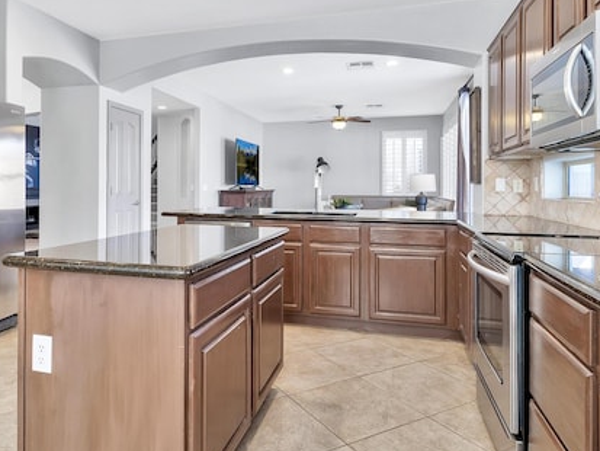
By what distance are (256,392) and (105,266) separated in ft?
3.44

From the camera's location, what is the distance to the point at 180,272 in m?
1.36

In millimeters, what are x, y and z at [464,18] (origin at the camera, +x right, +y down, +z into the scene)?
(1314, -1682, 3868)

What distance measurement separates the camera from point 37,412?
4.88 feet

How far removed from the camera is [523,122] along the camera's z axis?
2849mm

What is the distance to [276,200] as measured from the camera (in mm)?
11121

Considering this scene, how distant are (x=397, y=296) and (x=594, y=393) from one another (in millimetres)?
2422

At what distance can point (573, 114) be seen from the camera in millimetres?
1936

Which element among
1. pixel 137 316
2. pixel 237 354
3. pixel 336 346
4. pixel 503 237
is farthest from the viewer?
pixel 336 346

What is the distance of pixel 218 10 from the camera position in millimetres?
3907

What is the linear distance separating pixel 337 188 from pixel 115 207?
642cm

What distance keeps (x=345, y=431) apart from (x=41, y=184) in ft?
14.0

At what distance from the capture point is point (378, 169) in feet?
34.4

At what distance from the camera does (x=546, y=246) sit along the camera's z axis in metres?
1.99

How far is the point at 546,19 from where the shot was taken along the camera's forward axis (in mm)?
2438

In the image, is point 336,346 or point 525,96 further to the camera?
point 336,346

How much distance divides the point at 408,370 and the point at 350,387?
492mm

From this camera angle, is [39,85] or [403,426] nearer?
[403,426]

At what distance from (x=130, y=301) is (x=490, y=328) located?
155 centimetres

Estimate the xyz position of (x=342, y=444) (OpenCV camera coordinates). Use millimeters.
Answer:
(174, 952, 2148)

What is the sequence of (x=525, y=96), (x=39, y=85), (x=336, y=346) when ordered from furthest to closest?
(x=39, y=85) → (x=336, y=346) → (x=525, y=96)

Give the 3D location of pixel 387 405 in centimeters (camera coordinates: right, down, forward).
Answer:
(44, 92, 255)

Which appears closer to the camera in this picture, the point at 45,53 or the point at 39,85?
the point at 45,53
